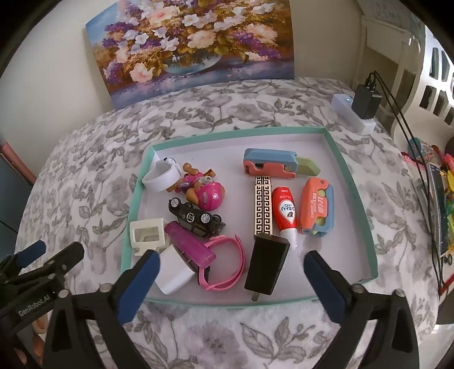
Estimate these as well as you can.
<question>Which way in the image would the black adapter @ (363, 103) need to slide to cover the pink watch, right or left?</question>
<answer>Left.</answer>
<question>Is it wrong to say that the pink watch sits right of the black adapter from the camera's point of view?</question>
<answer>Yes.</answer>
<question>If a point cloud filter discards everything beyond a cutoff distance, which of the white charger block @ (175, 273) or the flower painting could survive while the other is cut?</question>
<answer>The white charger block.</answer>
